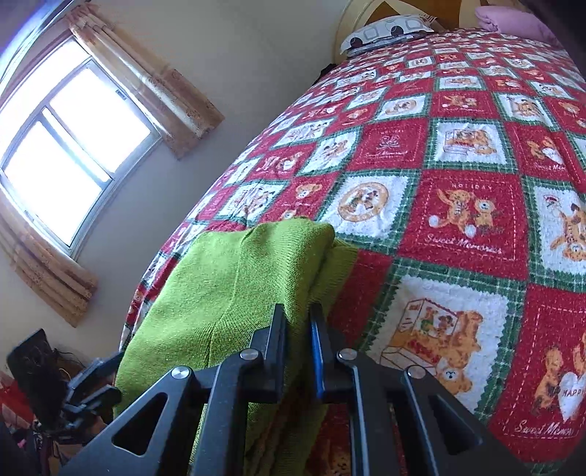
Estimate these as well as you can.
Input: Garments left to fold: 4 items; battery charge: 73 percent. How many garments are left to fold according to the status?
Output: 4 items.
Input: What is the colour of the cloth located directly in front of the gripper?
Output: The cloth is green.
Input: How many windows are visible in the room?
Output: One window.
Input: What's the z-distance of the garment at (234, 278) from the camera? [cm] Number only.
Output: 16.7
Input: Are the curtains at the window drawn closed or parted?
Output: Parted.
